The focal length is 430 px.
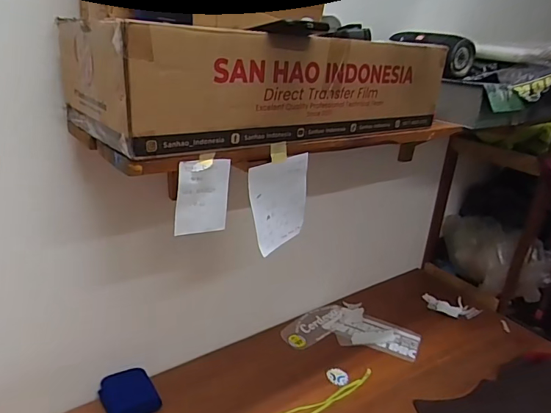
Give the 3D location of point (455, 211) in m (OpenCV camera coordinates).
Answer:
(0.674, 0.018, 1.602)

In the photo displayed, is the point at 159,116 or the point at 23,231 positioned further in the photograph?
the point at 23,231

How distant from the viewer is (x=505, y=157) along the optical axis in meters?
1.388

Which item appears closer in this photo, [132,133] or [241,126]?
[132,133]

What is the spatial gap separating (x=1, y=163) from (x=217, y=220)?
50.6 centimetres

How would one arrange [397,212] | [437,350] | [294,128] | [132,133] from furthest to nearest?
[397,212] → [437,350] → [294,128] → [132,133]

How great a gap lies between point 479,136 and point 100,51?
1.203 m

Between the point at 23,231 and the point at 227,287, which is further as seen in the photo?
the point at 227,287

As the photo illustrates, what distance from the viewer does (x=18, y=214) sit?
2.868 feet

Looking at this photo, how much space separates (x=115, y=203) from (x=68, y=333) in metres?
0.308

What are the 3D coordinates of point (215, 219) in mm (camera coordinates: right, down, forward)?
(-87, 19, 619)

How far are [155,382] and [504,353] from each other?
96.8 centimetres

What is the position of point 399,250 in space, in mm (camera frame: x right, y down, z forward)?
(446, 160, 1543)

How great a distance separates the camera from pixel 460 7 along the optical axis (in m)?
1.132

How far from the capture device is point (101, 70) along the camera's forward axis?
1.757ft

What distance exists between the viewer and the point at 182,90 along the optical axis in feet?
1.701

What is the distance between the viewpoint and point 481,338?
1.307 m

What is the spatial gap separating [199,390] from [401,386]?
0.519 meters

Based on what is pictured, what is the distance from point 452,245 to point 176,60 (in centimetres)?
134.5

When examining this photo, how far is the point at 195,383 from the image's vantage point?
1.033 m

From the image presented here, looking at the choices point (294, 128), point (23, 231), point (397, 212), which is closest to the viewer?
point (294, 128)

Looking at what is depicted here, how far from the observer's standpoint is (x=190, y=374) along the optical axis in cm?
105.4

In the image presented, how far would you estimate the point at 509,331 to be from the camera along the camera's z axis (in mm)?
1335
